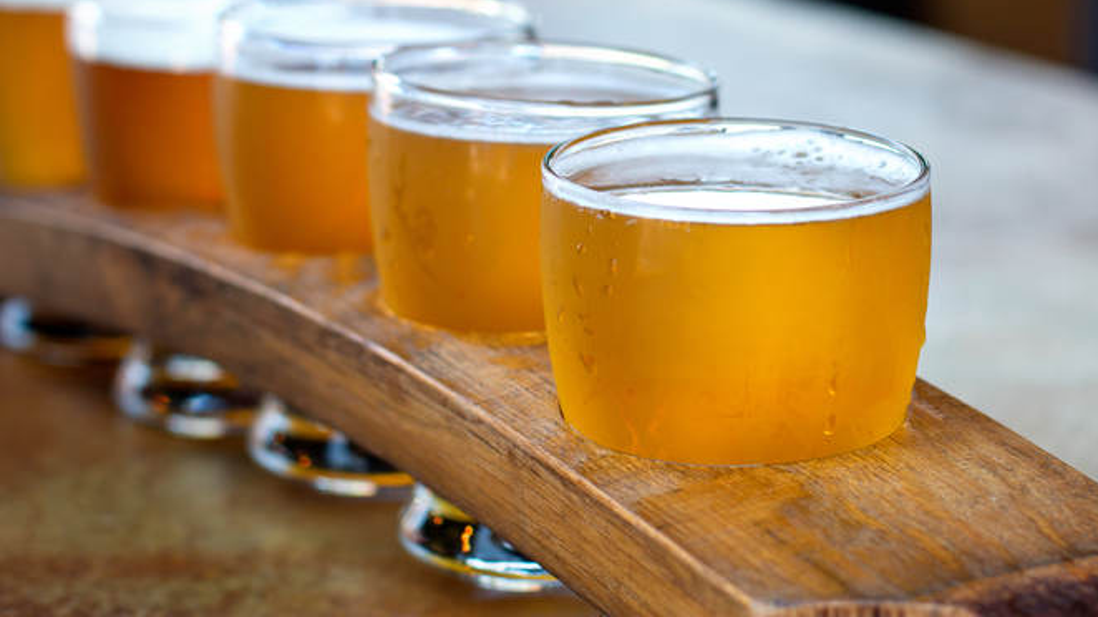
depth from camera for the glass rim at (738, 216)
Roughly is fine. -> Around 476mm.
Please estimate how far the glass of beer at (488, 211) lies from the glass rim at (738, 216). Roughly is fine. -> Around 70mm.
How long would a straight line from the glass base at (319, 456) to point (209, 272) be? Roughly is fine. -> Around 43mm.
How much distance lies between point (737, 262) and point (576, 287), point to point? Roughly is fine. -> Around 30mm.
